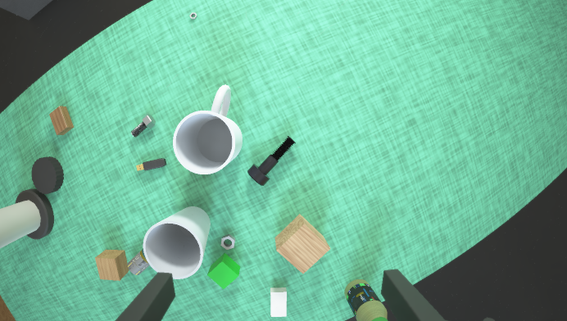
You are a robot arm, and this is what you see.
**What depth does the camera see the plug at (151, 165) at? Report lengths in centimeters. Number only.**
40.2

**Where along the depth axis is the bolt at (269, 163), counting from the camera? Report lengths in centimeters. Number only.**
40.1

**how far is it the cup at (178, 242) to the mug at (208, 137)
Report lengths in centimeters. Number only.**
15.5

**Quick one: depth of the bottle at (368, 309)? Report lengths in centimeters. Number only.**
36.6

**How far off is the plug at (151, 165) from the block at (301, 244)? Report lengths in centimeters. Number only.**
23.6

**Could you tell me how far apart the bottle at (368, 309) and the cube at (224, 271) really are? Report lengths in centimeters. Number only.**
20.9

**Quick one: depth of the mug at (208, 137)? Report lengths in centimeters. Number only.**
41.1

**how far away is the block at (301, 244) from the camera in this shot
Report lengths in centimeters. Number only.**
38.4

